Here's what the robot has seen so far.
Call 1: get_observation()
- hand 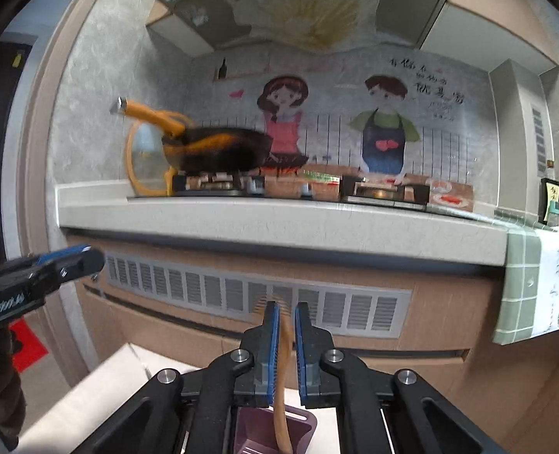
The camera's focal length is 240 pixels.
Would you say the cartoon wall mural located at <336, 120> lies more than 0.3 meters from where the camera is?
Yes

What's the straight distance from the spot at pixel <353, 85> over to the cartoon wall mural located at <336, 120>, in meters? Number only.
0.17

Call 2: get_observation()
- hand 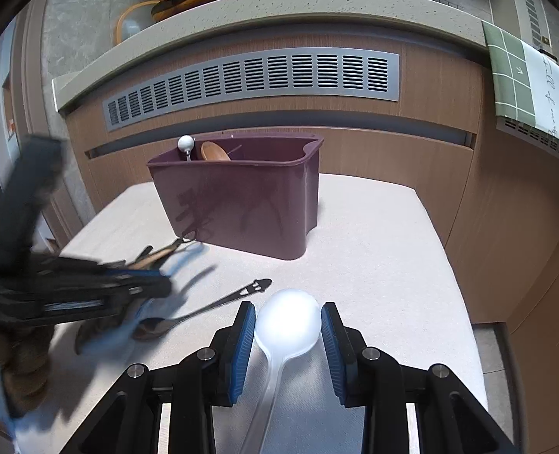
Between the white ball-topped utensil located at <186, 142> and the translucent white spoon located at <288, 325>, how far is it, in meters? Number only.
0.25

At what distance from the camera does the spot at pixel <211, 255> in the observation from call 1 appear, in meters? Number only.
0.35

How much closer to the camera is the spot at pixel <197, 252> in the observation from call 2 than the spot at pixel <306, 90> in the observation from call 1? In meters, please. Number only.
0.54

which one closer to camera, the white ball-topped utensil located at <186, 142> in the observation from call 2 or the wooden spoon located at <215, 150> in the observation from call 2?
wooden spoon

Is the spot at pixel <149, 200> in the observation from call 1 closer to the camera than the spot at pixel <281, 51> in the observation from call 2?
No

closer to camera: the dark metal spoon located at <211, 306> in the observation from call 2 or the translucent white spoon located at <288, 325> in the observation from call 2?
translucent white spoon

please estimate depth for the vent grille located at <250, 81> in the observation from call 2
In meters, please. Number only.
0.33

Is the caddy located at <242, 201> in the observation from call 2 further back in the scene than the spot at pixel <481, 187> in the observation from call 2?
No

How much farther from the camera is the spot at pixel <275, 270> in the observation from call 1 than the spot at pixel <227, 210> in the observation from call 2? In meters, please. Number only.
0.10

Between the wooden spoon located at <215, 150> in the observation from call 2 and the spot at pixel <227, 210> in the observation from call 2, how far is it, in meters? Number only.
0.06

